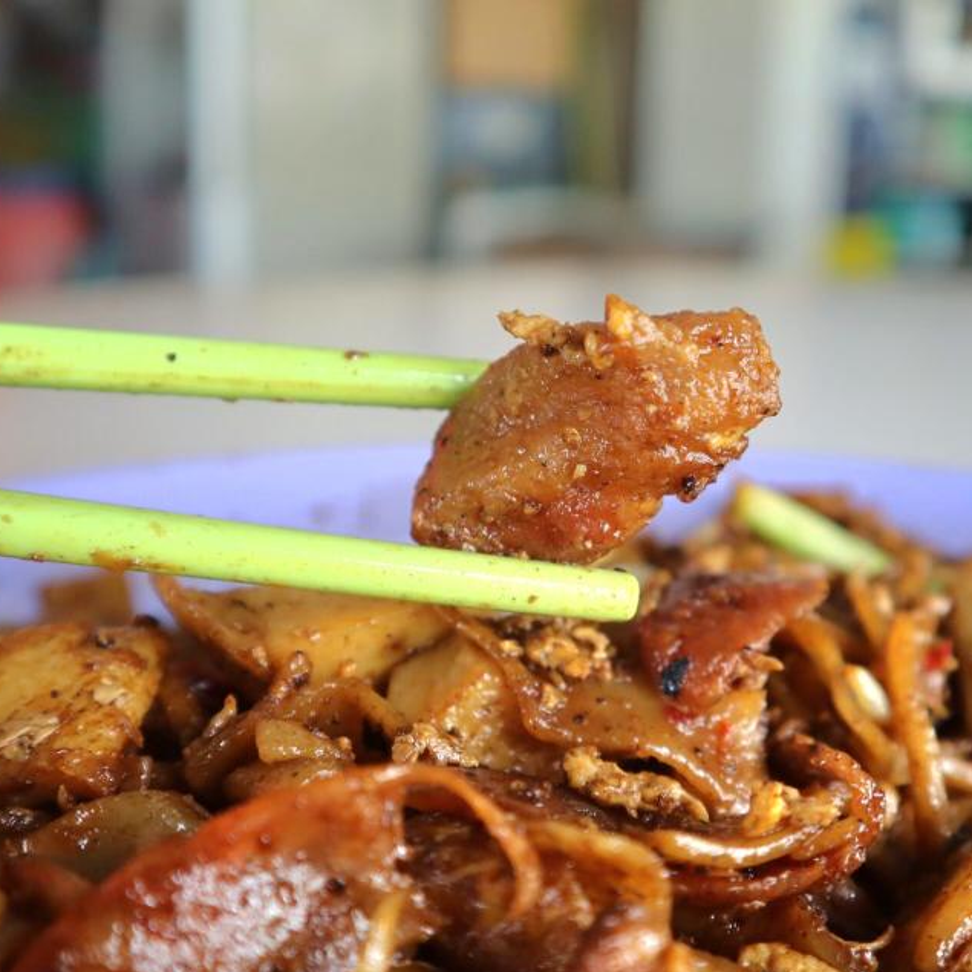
The length of the fried pork lard piece @ (593, 430) is about 4.1cm.
The camera is separated from the chopped spring onion by 27.8cm.
The camera depth at the oily noodle strand @ (916, 729) is 20.9cm.
A grasp on the oily noodle strand @ (916, 729) requires a jaw opening of about 0.4cm.
The real width of the fried pork lard piece @ (593, 430) is roughly 2.4cm.
